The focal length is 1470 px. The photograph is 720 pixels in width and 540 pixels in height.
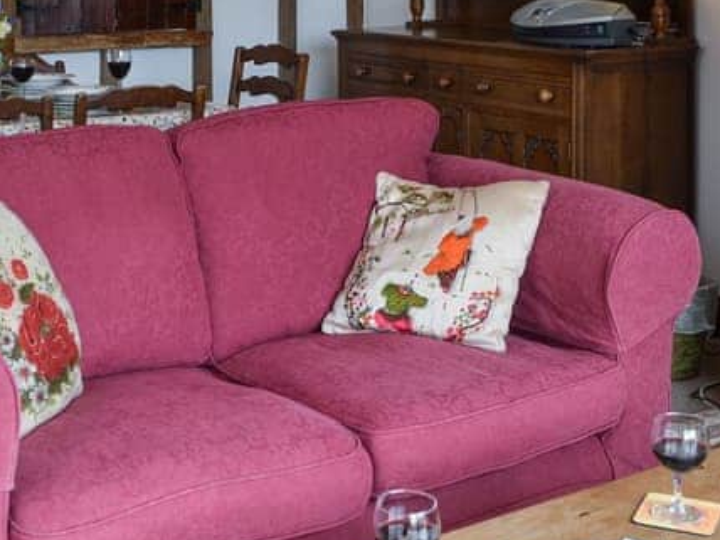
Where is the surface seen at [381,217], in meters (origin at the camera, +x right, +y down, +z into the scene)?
(0.05, -0.12, 3.40)

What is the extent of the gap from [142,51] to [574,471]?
159 inches

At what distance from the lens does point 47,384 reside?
275cm

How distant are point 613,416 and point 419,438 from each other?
537 millimetres

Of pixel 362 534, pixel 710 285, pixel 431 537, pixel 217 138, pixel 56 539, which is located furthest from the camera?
pixel 710 285

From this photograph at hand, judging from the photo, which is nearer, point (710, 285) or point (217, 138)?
point (217, 138)

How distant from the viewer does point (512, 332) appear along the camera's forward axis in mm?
3317

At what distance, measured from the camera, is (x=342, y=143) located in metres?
3.49

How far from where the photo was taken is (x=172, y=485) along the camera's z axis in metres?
2.47

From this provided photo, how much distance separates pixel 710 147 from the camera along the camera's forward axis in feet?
16.3

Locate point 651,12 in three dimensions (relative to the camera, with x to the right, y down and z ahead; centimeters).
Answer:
(101, -89, 500)

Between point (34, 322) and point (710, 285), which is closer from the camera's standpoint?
point (34, 322)

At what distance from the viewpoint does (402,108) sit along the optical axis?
143 inches

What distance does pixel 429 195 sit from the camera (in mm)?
3389

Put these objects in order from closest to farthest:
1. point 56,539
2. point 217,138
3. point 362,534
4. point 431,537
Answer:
point 431,537, point 56,539, point 362,534, point 217,138

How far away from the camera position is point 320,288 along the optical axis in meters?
3.37

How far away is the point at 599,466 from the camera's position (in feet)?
10.2

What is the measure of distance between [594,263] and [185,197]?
2.97ft

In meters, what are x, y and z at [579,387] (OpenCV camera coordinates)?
(0.45, 0.24, 2.99)

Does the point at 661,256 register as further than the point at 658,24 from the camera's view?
No

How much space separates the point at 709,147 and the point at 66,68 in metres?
2.90

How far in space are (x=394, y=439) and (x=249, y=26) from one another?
4386 millimetres

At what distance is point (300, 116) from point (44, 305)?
0.91m
